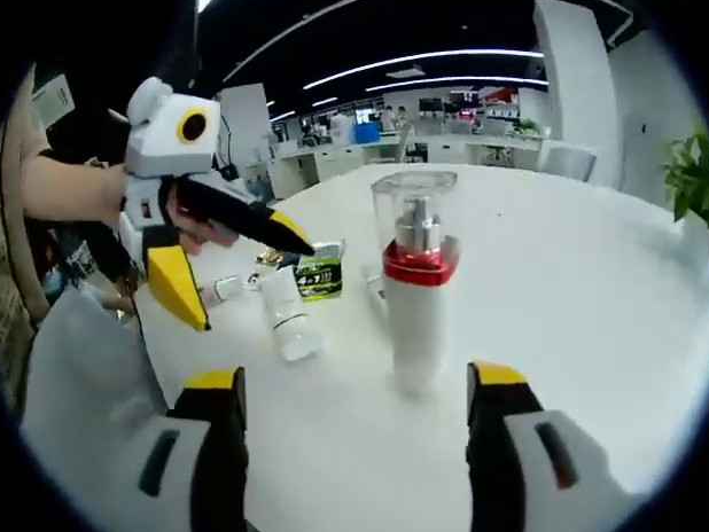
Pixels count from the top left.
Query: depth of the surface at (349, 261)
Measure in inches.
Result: 15.1 in
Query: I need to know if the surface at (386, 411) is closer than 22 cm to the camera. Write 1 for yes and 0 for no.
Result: 1
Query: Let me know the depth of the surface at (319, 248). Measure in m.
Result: 0.434 m
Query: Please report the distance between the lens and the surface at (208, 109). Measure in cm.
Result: 13.2 cm
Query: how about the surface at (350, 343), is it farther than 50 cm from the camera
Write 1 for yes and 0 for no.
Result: 0
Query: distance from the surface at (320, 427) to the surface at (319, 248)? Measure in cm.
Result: 31.7 cm
